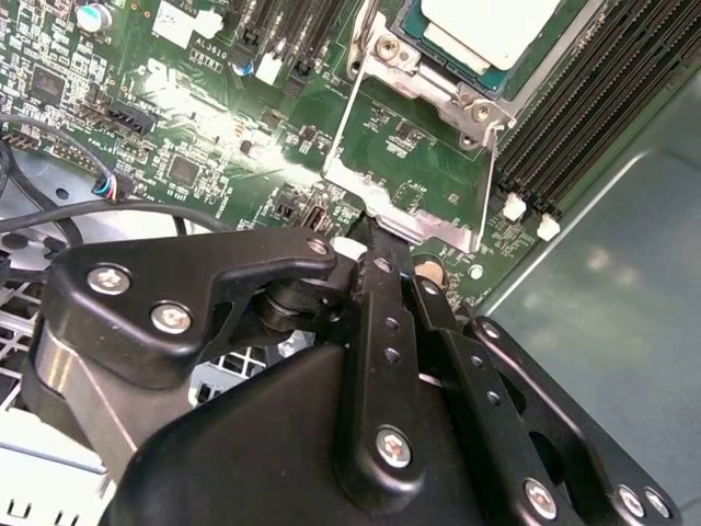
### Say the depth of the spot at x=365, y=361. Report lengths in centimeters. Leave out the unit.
8

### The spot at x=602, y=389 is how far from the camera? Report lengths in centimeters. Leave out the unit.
17

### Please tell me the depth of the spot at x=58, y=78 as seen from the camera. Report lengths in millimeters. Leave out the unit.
167

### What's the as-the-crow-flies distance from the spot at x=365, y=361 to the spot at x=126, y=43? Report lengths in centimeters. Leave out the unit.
16

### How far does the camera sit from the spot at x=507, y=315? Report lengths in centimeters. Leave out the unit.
22

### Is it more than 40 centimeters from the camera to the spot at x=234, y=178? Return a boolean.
False

